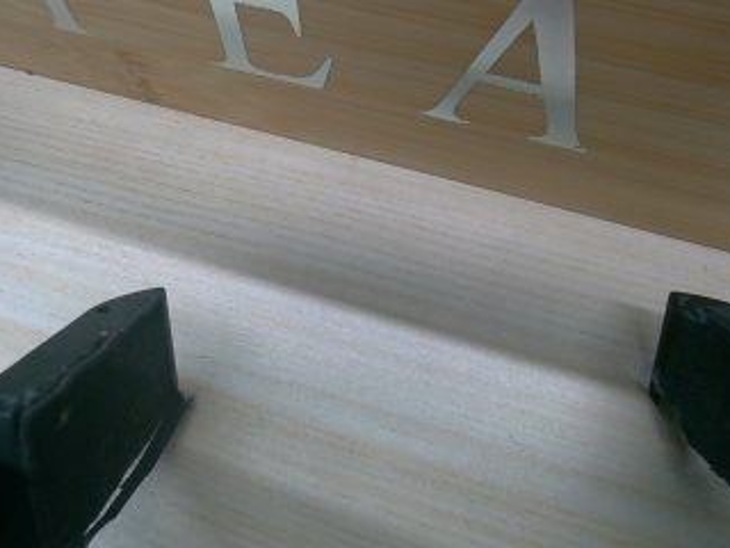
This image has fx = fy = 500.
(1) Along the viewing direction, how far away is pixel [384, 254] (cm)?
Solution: Relative to the camera, pixel [384, 254] sits at a depth of 11.2 cm.
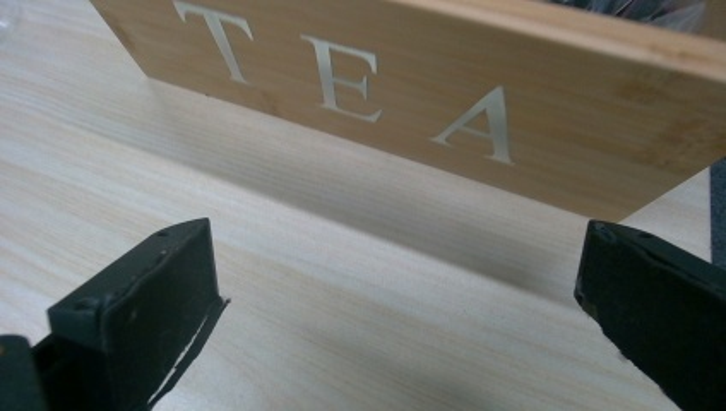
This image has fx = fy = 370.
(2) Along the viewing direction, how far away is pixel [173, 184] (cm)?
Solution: Relative to the camera, pixel [173, 184] sits at a depth of 16.4 cm.
